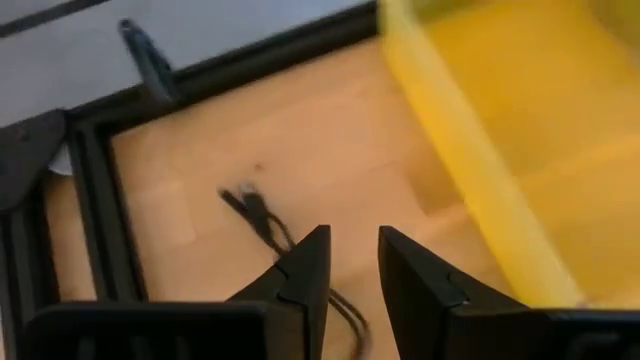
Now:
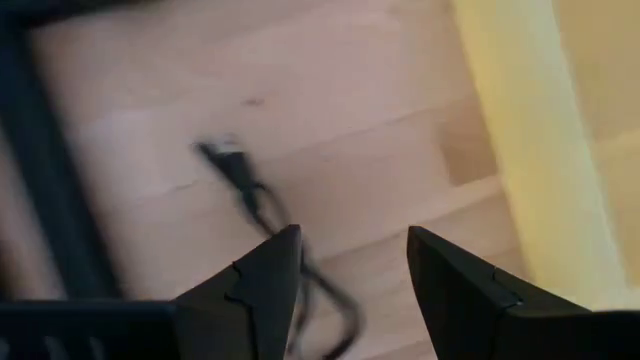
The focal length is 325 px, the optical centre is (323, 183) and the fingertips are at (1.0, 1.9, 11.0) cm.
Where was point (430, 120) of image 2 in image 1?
[398, 164]
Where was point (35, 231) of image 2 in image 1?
[91, 277]
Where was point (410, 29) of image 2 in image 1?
[374, 105]
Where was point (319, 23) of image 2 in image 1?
[308, 107]
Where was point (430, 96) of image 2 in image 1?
[395, 147]
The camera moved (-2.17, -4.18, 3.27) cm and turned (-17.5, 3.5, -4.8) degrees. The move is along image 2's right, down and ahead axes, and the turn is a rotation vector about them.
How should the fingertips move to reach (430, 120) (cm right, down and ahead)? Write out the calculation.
In image 1: (398, 164)
Lens distortion: small
With the camera's turn undone = (398, 164) rotated by (17.5, -3.5, 4.8) degrees = (387, 66)
Disparity in y = 66 - 120 = -54 px
Pixels from centre = 66 - 183 = -117 px
Depth = (focal length · move down - pixels from centre · move ahead) / disparity = (325 · (-4.18) - (-117) · 3.27) / (-54) = (-1358.5 - (-382.59)) / (-54) = -975.91 / (-54) = 18.1 cm
Right of the camera = (x - centre x) · depth / focal length = (430 - 323) · 18.1 / 325 = 6.0 cm
Down from the camera = (y - centre y) · depth / focal length = (120 - 183) · 18.1 / 325 = -3.5 cm
Offset = (right, down, depth) - fingertips = (6.0, -3.5, 18.1) - (1.0, 1.9, 11.0) = (5.0, -5.4, 7.1) cm
Between the fingers? no
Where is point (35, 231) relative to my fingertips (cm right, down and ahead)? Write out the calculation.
In image 1: (91, 277)
Lens distortion: small
With the camera's turn undone = (91, 277) rotated by (17.5, -3.5, 4.8) degrees = (65, 157)
Disparity in y = 157 - 231 = -74 px
Pixels from centre = 157 - 183 = -26 px
Depth = (focal length · move down - pixels from centre · move ahead) / disparity = (325 · (-4.18) - (-26) · 3.27) / (-74) = (-1358.5 - (-85.02)) / (-74) = -1273.48 / (-74) = 17.2 cm
Right of the camera ≈ -15.4 cm
Down from the camera ≈ 2.6 cm
Offset = (right, down, depth) - fingertips = (-15.4, 2.6, 17.2) - (1.0, 1.9, 11.0) = (-16.4, 0.7, 6.2) cm
Between the fingers? no
